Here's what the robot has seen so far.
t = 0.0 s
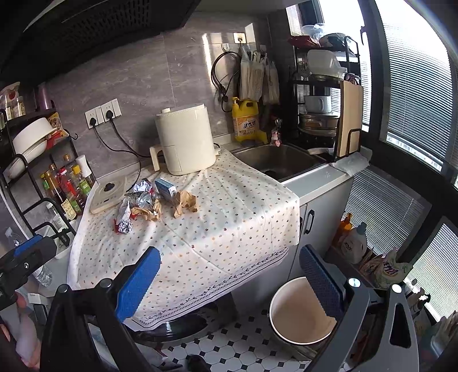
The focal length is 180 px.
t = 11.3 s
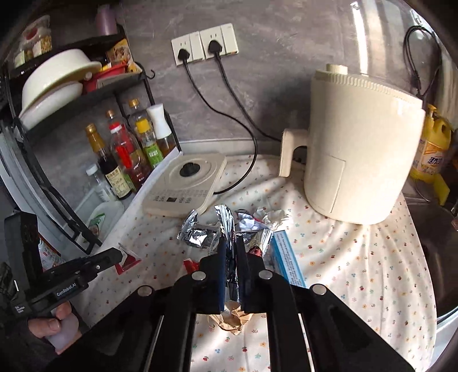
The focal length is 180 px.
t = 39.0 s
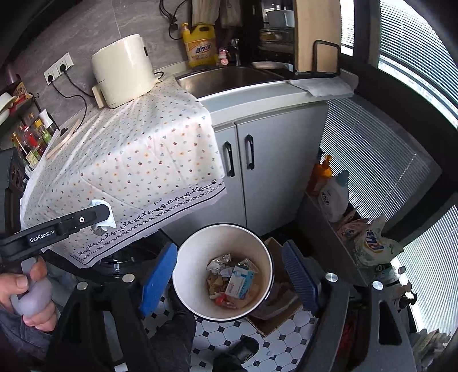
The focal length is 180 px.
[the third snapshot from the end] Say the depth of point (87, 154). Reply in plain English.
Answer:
Seen from the camera, point (87, 154) lies at a depth of 63.5 centimeters.
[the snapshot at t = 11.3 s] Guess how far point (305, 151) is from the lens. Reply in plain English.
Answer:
From where the picture was taken, point (305, 151) is about 42.3 centimeters away.
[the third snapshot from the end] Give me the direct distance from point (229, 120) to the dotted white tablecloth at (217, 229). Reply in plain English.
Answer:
Straight-line distance, point (229, 120) to the dotted white tablecloth at (217, 229): 66.5 centimeters.
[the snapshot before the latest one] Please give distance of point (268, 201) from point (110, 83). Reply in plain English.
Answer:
The distance separating point (268, 201) and point (110, 83) is roughly 47.2 centimeters.
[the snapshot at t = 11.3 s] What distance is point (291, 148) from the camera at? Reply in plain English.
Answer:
Looking through the camera, point (291, 148) is about 32.7 centimeters away.
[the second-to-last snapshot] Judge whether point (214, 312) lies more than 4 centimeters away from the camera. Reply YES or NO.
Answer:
YES
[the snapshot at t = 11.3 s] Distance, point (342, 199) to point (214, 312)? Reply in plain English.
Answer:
The real-world distance between point (342, 199) and point (214, 312) is approximately 27.5 centimeters.
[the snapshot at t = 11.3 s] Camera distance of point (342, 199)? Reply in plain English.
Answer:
The distance between the lens and point (342, 199) is 25.1 centimeters.
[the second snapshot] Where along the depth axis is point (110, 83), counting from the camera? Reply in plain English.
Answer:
The distance between the lens and point (110, 83) is 28.4 centimeters.
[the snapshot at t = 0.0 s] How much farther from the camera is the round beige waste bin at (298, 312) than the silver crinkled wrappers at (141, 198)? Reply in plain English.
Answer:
The round beige waste bin at (298, 312) is farther from the camera than the silver crinkled wrappers at (141, 198) by 8.2 centimeters.
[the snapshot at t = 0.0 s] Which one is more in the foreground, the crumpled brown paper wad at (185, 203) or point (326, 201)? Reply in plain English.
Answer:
Checking the crumpled brown paper wad at (185, 203) against point (326, 201), the one with less depth is the crumpled brown paper wad at (185, 203).
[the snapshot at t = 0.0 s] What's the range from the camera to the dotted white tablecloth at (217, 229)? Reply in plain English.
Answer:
The z-distance from the camera to the dotted white tablecloth at (217, 229) is 42.7 centimeters.
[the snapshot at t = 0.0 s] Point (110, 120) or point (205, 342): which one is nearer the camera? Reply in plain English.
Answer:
In the depth comparison of point (110, 120) and point (205, 342), the closer one is point (110, 120).
